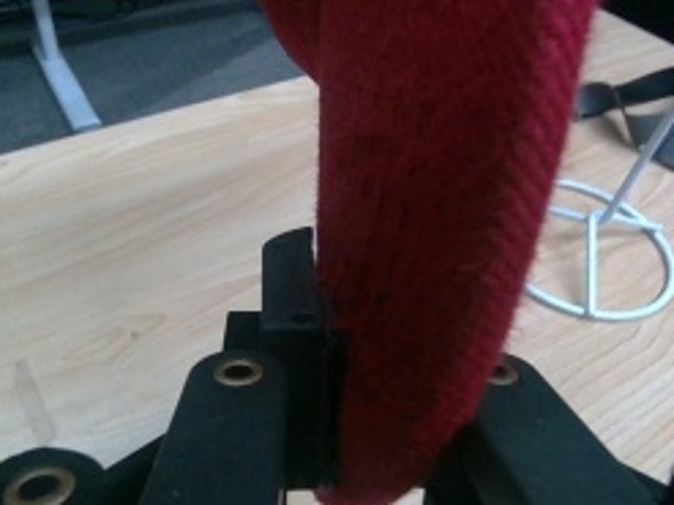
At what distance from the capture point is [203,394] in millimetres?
69

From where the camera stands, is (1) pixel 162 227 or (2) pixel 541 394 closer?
(2) pixel 541 394

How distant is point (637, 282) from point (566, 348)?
0.089 metres

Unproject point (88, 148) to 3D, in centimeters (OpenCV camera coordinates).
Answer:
(-19.1, -8.0, 43.9)

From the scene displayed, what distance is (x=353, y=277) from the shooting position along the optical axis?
0.255ft

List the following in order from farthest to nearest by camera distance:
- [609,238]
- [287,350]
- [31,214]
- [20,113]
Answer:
1. [20,113]
2. [609,238]
3. [31,214]
4. [287,350]

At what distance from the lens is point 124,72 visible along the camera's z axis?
1.627 metres

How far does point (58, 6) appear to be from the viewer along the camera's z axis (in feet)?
6.053

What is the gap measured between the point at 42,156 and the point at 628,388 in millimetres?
421

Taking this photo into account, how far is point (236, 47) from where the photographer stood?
5.890 feet

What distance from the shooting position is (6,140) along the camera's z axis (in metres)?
1.355

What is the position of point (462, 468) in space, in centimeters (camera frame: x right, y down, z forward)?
(1.5, 2.7, 7.4)

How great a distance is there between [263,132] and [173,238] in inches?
5.51

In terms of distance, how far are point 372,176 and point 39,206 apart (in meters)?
0.384

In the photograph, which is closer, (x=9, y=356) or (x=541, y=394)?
(x=541, y=394)

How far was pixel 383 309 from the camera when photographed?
0.075 m

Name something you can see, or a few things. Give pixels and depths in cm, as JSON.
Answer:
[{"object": "red fabric", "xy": [440, 206], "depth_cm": 6.5}]

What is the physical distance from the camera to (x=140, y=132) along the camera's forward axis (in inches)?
18.19
